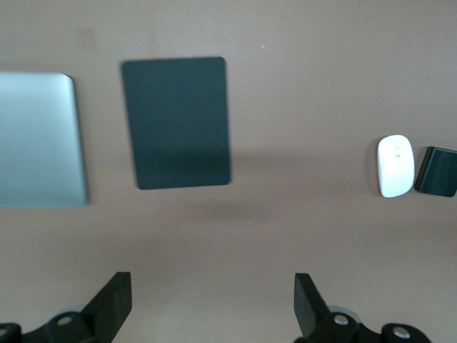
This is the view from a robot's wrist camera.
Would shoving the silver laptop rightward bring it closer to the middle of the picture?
Yes.
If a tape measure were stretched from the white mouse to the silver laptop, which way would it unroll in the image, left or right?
Left.
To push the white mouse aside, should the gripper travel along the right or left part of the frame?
Right.
